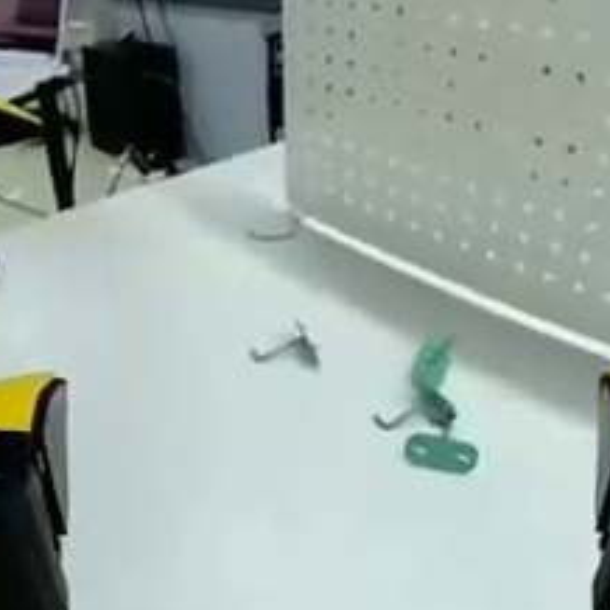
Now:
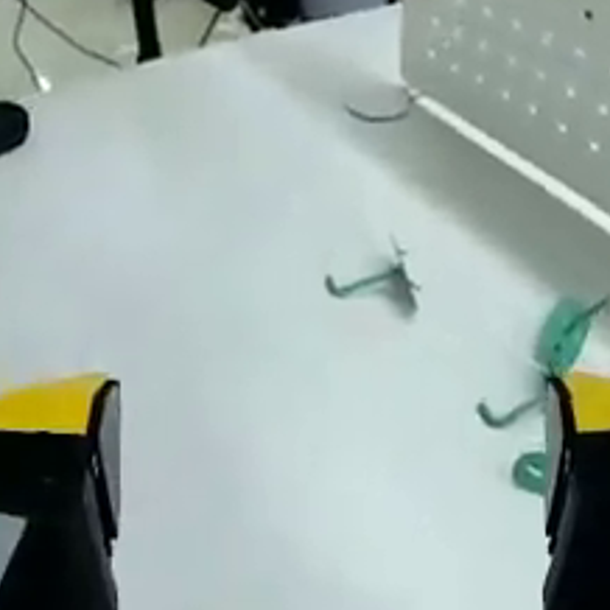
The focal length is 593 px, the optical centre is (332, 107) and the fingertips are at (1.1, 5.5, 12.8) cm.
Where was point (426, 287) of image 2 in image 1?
[324, 347]
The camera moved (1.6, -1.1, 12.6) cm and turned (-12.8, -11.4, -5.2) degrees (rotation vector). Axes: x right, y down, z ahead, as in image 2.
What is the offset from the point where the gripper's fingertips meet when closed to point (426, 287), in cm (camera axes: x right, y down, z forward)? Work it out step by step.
In image 1: (324, 347)
Lens distortion: too large to triangulate
Estimated depth ~ 30.8 cm
Right of the camera ~ 5.1 cm
Down from the camera ~ 9.7 cm
From the fingertips = (right, down, depth) - fingertips = (5.1, 9.7, 30.8) - (1.1, 5.5, 12.8) = (4.0, 4.2, 18.0) cm
Between the fingers? no
